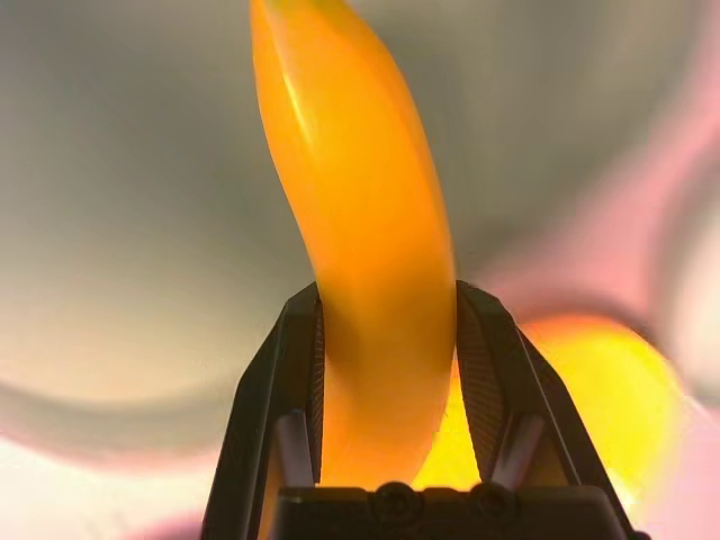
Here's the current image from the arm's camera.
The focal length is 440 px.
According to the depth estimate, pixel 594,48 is 158 mm from the camera.
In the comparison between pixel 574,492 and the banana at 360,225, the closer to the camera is pixel 574,492.
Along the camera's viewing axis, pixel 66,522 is 179 mm out.
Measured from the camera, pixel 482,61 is 150 mm away.
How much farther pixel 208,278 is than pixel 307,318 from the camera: 51 mm.
